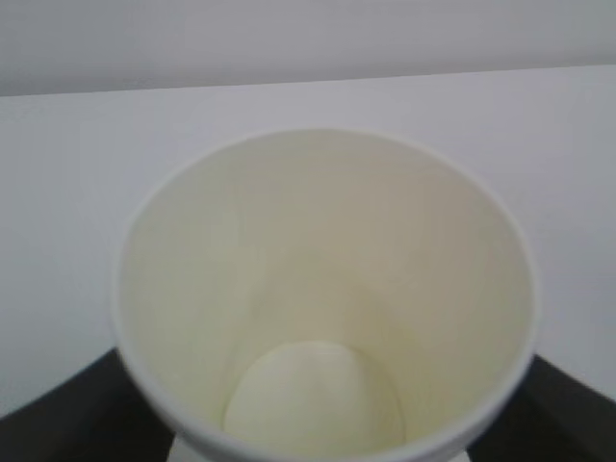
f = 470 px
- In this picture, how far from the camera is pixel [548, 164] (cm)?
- 28.3 cm, roughly.
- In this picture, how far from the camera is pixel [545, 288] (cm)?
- 20.0 cm, roughly.
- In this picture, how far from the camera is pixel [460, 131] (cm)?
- 31.0 cm, roughly.
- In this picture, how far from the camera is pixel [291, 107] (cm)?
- 32.3 cm, roughly.
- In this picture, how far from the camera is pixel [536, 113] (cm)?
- 34.0 cm, roughly.
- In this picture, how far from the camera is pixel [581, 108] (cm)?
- 35.2 cm, roughly.
